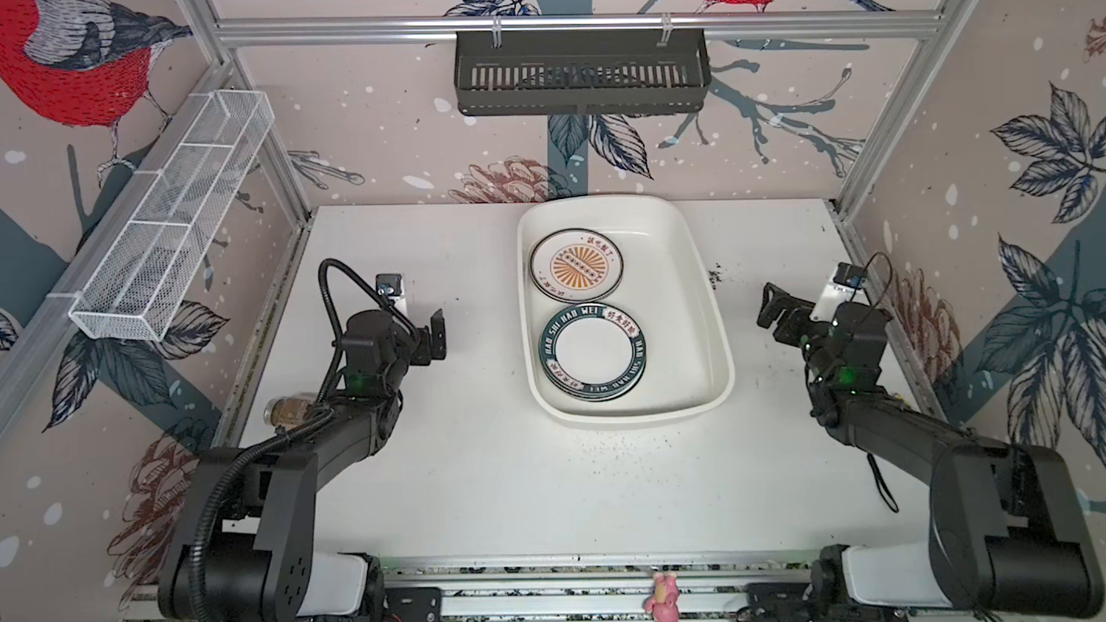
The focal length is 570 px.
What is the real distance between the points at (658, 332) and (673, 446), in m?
0.199
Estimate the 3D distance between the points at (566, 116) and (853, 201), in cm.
65.0
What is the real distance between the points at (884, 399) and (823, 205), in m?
0.669
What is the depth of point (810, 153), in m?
1.176
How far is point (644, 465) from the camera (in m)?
0.882
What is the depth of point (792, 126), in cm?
113.2
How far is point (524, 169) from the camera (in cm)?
121.3
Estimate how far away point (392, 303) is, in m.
0.776
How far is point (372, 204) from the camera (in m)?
1.274
